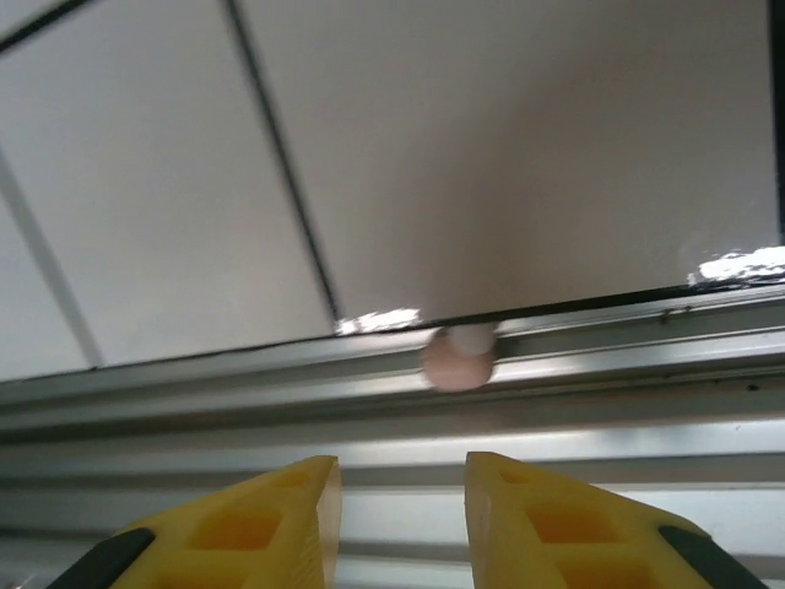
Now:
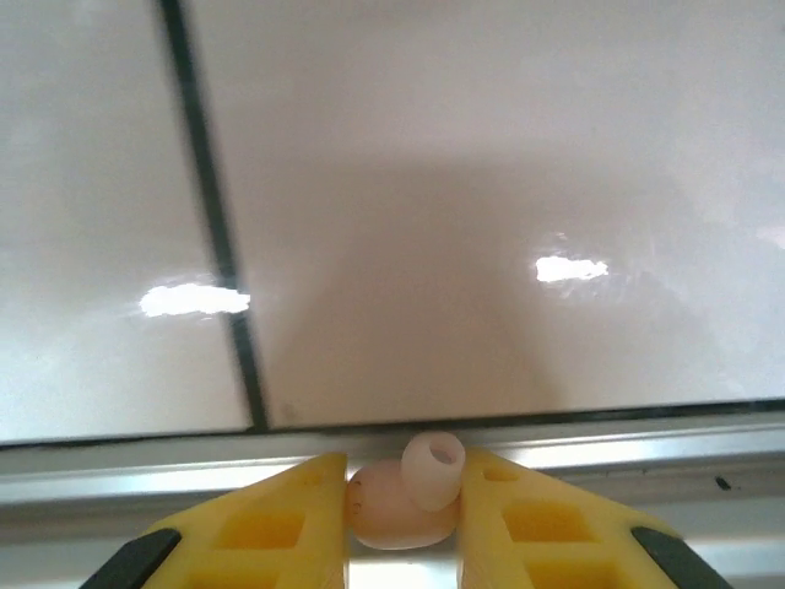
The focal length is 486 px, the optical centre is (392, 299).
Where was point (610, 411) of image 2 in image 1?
[570, 304]
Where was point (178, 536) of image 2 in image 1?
on the gripper
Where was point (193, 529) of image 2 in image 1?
on the gripper
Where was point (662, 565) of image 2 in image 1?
on the gripper
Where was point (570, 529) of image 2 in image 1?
on the gripper
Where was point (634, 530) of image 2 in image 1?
on the gripper
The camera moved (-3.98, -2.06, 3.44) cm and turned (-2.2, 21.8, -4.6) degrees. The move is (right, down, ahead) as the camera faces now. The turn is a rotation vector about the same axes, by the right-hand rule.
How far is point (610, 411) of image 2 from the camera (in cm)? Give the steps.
In image 1: (570, 304)
Lens distortion: small
With the camera's turn undone = (570, 304) rotated by (2.2, -21.8, 4.6) degrees = (378, 292)
Shift in x = 378 - 610 = -232 px
Pixels from centre = 378 - 392 = -14 px
Depth = (focal length * move right - pixels from centre * move ahead) / shift = (486 * (-3.98) - (-14) * 3.44) / (-232) = (-1934.28 - (-48.16)) / (-232) = -1886.12 / (-232) = 8.1 cm
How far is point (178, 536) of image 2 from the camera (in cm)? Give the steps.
In image 1: it moves with the camera, so can't triangulate
Estimated depth: about 6.2 cm
